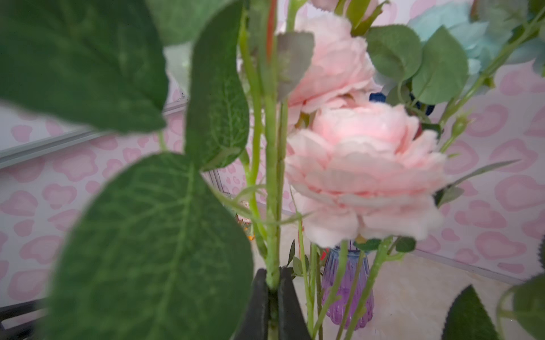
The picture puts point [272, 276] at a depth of 8.0cm.
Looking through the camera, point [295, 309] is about 6.5cm away.
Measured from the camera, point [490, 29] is 11.6cm away.
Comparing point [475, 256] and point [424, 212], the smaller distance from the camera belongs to point [424, 212].
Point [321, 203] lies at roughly 7.9cm from the camera.
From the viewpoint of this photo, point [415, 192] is 7.0cm away.
